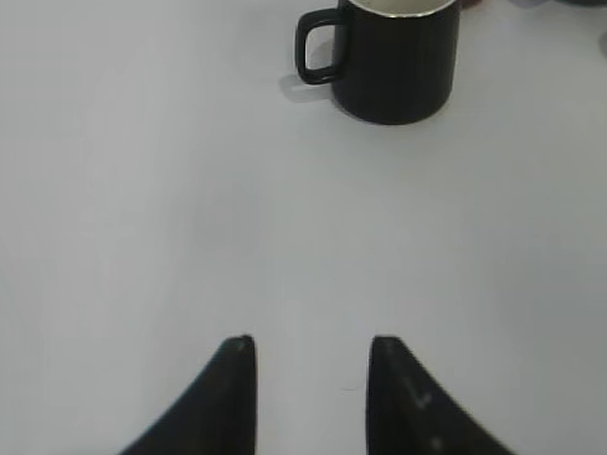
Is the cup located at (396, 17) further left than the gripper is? No.
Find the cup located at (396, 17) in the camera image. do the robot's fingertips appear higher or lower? Lower.
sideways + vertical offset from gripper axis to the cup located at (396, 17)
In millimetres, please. Right 58mm, up 54mm.
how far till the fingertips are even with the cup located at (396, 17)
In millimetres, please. 305mm.
